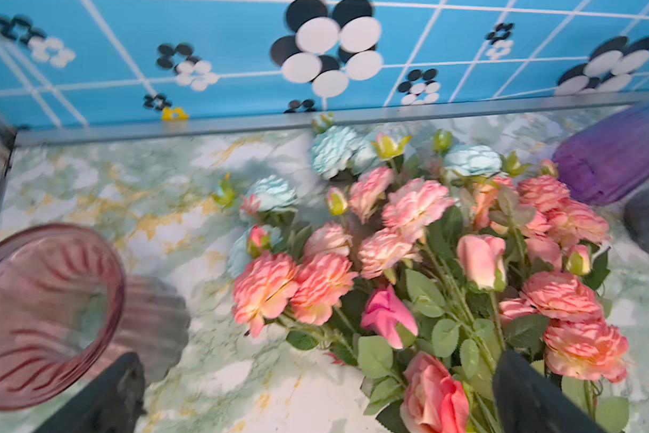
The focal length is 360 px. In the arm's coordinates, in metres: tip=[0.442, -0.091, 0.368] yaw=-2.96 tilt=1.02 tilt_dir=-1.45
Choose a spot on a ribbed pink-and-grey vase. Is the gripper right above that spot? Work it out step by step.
Ribbed pink-and-grey vase: at (33, 311)
Where the gripper would land: (279, 395)
Offset right in the image ~ -0.179 m
Offset up in the image ~ 0.044 m
Image right, in the arm's axes = (cos(yaw), sin(yaw)) = (cos(-2.96), sin(-2.96)) = (-0.984, -0.181)
Image up, in the arm's axes = (-sin(yaw), cos(yaw)) = (0.181, -0.984)
Move = offset right * image right + offset up * image up = -0.179 * (-0.984, -0.181) + 0.044 * (0.181, -0.984) = (0.184, -0.011) m
Target = tip + move = (0.442, -0.091) + (0.184, -0.011) = (0.626, -0.102) m
Length of the move = sqrt(0.184**2 + (-0.011)**2) = 0.184 m
Lined up (within 0.02 m)? 0.184 >= 0.02, so no
